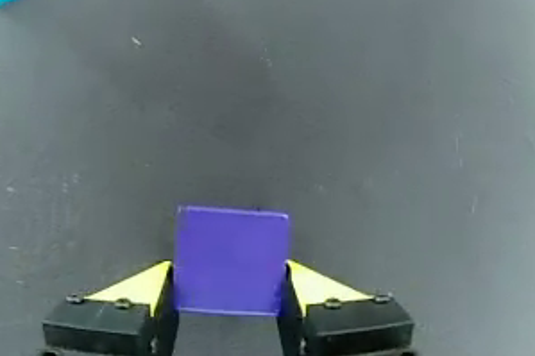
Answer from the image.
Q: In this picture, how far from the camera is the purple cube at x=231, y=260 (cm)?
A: ~9.4 centimetres
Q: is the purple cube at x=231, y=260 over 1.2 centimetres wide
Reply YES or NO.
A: YES
